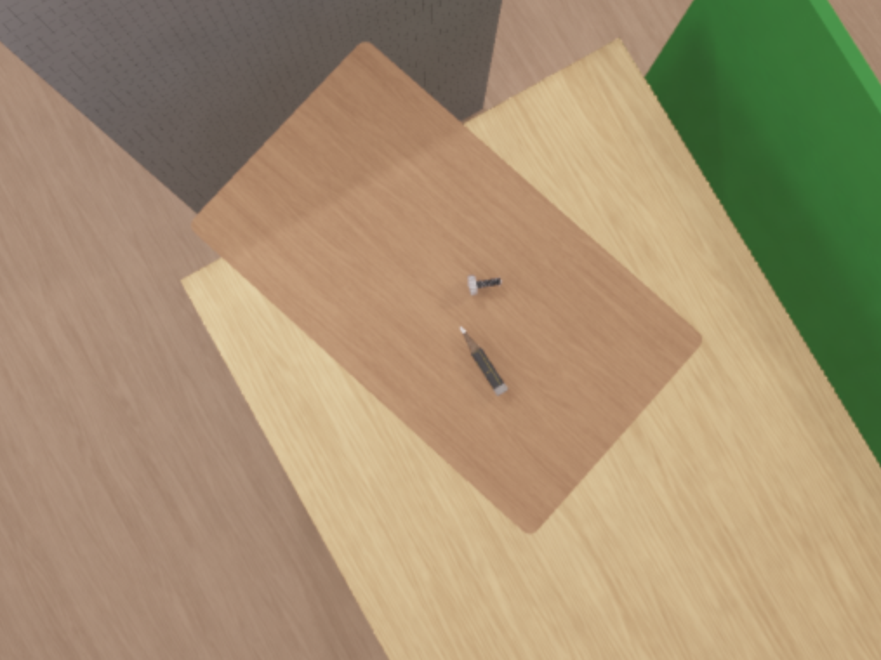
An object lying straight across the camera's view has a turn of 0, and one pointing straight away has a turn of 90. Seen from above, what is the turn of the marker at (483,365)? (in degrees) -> 57
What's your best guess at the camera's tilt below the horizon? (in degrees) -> 83
